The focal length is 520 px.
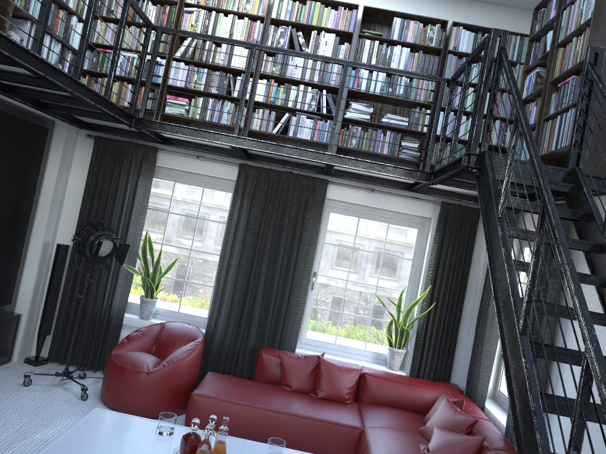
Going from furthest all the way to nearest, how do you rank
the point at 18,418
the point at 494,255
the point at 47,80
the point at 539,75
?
the point at 539,75 → the point at 18,418 → the point at 47,80 → the point at 494,255

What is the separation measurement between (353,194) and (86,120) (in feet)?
9.32

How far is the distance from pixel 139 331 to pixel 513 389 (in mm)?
3814

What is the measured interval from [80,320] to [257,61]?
3194 millimetres

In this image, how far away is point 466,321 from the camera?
533 centimetres

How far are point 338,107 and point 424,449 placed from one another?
2.80 metres

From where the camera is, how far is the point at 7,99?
171 inches

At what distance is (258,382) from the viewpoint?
16.1 ft

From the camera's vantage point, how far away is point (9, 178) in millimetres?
4704

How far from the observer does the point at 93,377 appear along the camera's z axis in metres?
5.17

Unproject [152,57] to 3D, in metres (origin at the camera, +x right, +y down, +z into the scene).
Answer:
(-1.33, -1.31, 4.62)

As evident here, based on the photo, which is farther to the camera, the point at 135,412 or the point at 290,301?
the point at 290,301

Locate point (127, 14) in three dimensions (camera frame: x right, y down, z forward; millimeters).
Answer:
(-1358, -1484, 4060)

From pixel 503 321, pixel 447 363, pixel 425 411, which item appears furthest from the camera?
pixel 447 363

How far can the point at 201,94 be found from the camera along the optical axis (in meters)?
5.40

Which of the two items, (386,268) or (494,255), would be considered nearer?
(494,255)

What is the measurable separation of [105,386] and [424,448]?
8.95 feet

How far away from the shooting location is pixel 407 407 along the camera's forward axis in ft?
16.0

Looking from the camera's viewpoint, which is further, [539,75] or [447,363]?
[447,363]

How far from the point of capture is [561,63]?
12.8ft

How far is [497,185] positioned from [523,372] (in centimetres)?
119

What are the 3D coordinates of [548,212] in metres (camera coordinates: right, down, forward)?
(1.02, 0.03, 2.17)

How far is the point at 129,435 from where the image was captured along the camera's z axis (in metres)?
3.55
